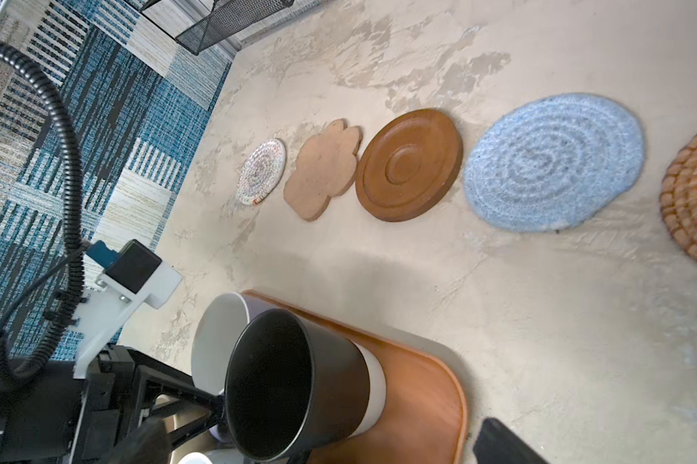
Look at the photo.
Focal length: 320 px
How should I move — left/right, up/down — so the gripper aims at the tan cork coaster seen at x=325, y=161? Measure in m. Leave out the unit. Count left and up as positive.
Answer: [-0.009, 0.009]
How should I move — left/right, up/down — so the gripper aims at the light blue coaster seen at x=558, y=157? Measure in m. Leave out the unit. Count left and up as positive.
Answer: [-0.172, 0.045]
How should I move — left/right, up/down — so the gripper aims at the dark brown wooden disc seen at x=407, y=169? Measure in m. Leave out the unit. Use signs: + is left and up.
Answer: [-0.088, 0.020]
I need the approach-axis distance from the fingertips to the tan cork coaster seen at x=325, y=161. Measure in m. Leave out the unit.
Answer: 0.344
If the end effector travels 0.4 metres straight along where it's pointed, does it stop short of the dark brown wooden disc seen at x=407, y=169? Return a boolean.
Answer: False
